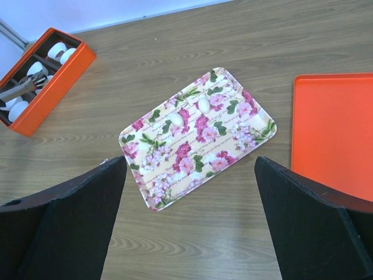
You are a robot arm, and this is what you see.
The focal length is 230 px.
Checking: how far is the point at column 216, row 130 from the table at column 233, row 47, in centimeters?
23 cm
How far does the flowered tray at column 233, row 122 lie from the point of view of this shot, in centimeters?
47 cm
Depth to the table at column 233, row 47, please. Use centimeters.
55 cm
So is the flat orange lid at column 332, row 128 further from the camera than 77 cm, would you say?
no
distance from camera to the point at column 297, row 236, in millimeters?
94 mm
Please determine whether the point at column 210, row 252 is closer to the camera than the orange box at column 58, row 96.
yes
